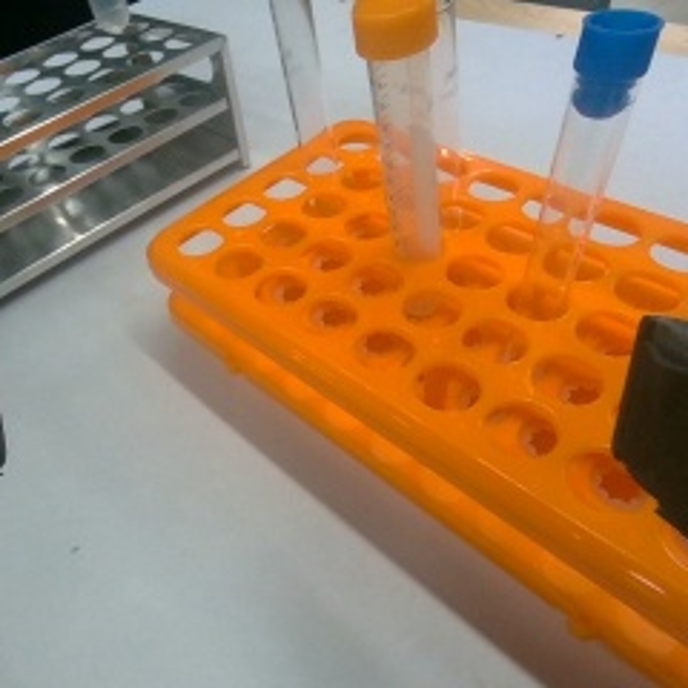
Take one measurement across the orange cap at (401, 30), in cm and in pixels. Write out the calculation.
Physical size ≈ 2.0 cm
Edge pixels: (354, 30), (437, 30)
Apparent size = 437 - 354 = 83 px
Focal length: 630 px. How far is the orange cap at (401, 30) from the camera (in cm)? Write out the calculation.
Depth = focal length · physical size / apparent size = 630 · 2.0 / 83 = 15.2 cm
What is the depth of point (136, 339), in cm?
27.5
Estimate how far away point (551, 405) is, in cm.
16.2
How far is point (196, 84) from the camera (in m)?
0.33
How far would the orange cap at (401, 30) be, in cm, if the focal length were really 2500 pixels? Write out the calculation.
Depth = focal length · physical size / apparent size = 2500 · 2.0 / 83 = 60.2 cm
